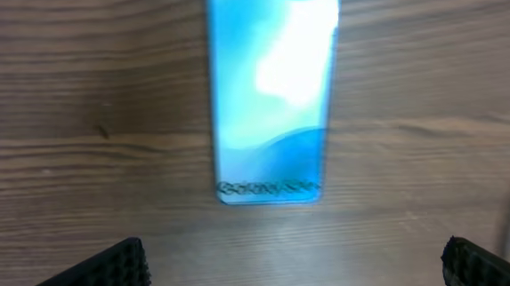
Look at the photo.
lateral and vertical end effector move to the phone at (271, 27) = 0.8 cm to the left; 6.3 cm up
